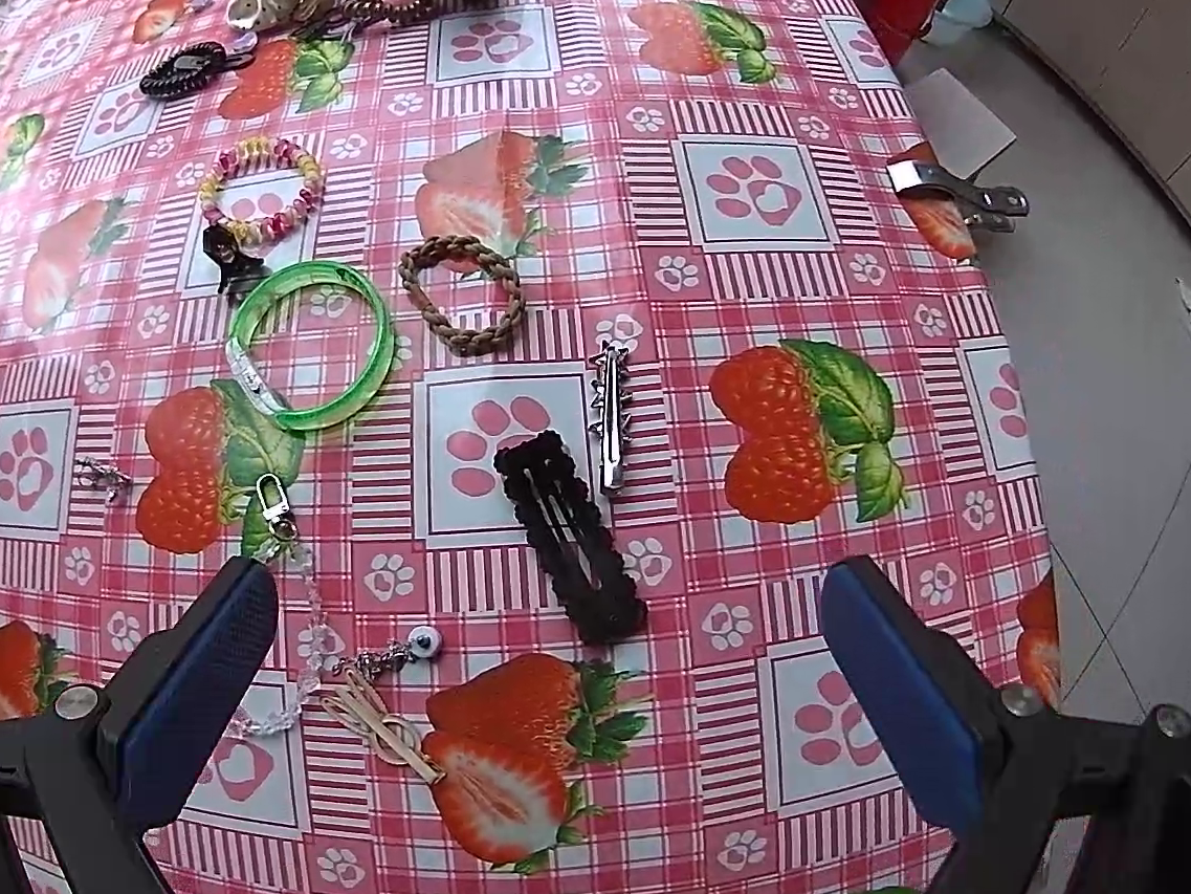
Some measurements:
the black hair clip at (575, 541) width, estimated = 2.9 cm.
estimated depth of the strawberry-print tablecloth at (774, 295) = 27.7 cm.
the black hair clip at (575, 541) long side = 8.4 cm.
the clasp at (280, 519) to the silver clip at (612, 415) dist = 13.9 cm.
